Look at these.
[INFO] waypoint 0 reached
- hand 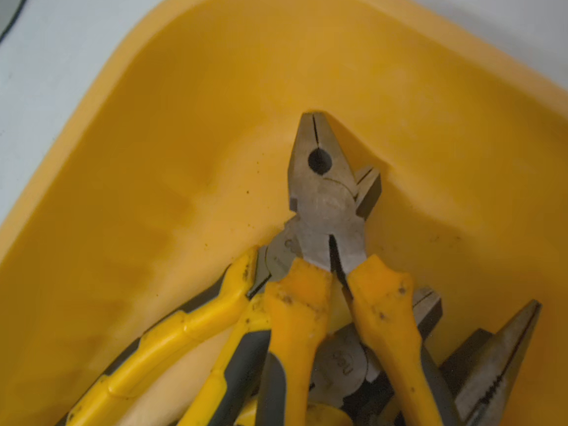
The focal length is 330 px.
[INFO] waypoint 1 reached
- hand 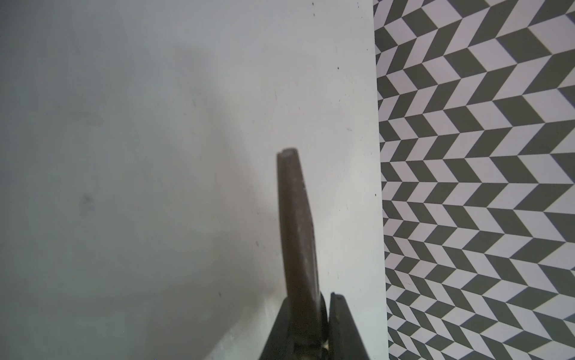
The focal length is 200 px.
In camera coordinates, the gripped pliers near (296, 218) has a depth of six centimetres.
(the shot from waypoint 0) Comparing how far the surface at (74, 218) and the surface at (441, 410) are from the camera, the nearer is the surface at (441, 410).
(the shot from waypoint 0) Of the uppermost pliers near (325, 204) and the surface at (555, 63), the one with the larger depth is the surface at (555, 63).
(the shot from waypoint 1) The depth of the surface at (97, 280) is seven centimetres.
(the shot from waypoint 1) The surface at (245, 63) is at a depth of eleven centimetres.
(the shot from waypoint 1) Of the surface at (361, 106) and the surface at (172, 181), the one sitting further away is the surface at (361, 106).
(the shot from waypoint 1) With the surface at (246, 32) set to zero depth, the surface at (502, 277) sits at twelve centimetres.
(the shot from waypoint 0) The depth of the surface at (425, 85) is eleven centimetres.
